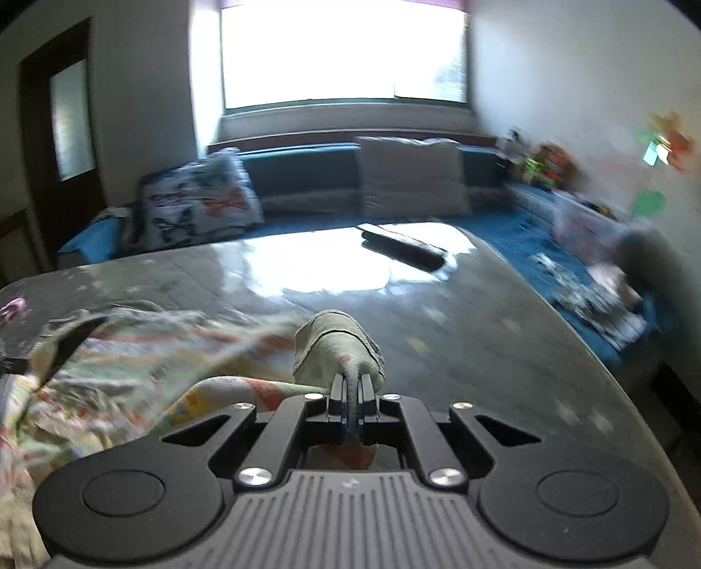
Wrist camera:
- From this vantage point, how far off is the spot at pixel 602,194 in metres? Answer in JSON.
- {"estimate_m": 1.20}
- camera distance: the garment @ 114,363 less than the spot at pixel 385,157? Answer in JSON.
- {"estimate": true}
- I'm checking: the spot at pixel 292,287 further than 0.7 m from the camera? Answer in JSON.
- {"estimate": false}
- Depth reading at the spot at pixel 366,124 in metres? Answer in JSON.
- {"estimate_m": 2.28}
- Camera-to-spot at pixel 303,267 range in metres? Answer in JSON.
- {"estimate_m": 0.48}
